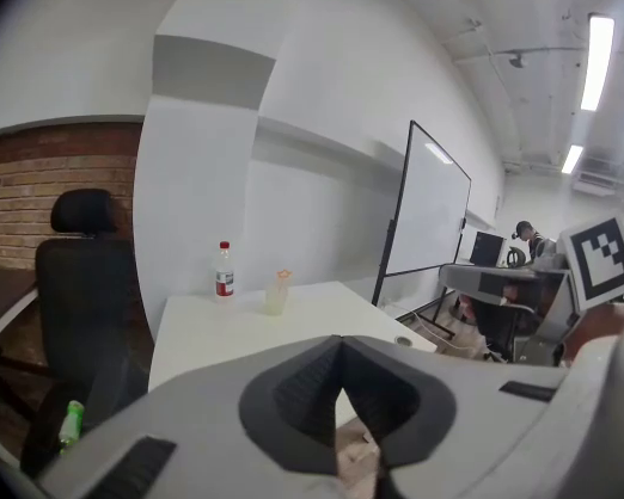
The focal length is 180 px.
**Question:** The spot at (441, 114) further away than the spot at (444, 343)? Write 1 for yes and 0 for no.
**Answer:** 0

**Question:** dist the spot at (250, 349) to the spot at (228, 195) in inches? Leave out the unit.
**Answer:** 19.6

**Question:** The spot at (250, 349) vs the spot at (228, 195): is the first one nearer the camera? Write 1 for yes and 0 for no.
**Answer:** 1

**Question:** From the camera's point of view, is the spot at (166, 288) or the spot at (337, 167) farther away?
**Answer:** spot at (337, 167)

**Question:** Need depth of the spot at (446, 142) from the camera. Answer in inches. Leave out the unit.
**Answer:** 50.9

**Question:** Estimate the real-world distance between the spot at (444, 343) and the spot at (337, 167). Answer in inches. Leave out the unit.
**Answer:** 77.5

